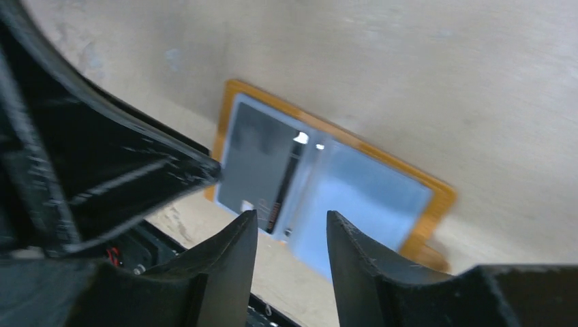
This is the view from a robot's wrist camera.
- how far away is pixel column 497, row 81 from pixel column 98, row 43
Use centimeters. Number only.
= 31.2
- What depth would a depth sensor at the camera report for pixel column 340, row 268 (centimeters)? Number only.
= 9.8
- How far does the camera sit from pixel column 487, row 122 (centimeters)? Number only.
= 14.2
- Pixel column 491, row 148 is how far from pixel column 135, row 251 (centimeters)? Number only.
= 35.1
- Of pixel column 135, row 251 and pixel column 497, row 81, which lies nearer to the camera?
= pixel column 497, row 81
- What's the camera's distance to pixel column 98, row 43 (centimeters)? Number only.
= 26.7
